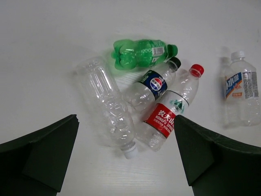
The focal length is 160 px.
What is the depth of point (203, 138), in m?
0.088
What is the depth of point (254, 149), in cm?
6.8
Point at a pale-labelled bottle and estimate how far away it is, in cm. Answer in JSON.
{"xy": [240, 92], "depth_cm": 39.5}
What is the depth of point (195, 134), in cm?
9.9
